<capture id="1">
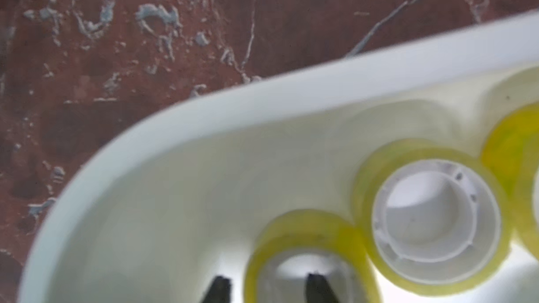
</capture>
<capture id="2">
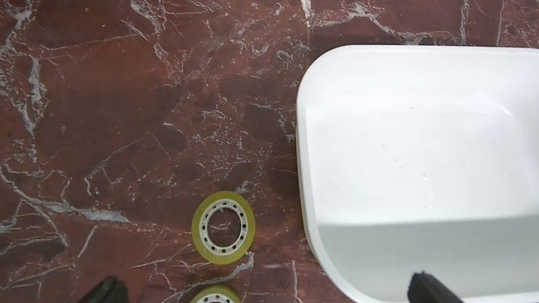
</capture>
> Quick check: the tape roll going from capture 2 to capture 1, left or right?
right
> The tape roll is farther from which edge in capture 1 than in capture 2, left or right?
left
